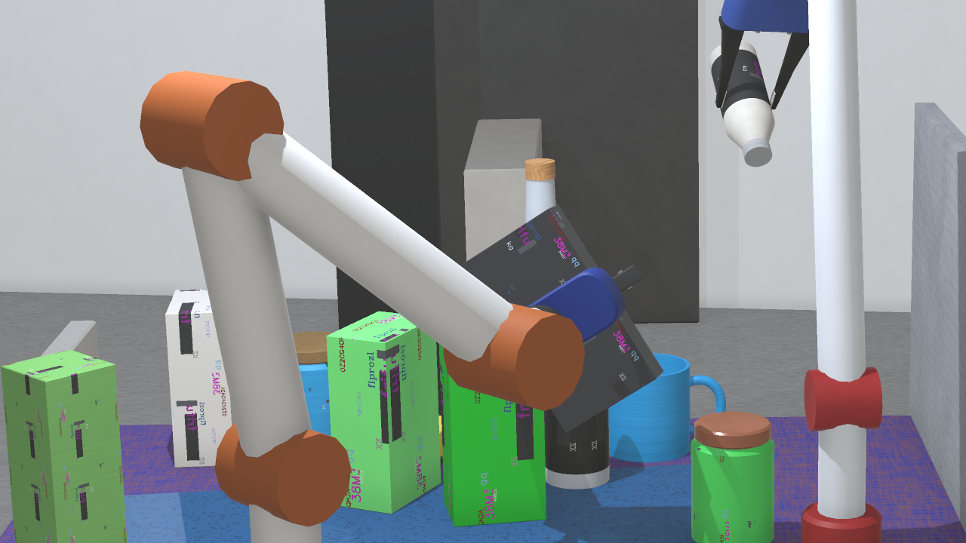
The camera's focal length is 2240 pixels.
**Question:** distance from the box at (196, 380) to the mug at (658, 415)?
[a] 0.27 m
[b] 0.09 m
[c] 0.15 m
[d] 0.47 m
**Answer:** d

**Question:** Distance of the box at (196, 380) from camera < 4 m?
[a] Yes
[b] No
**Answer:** a

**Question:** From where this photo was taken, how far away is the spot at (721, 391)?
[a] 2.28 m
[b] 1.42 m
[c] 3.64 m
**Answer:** a

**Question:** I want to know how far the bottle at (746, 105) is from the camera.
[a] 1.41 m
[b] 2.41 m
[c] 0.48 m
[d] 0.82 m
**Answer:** b

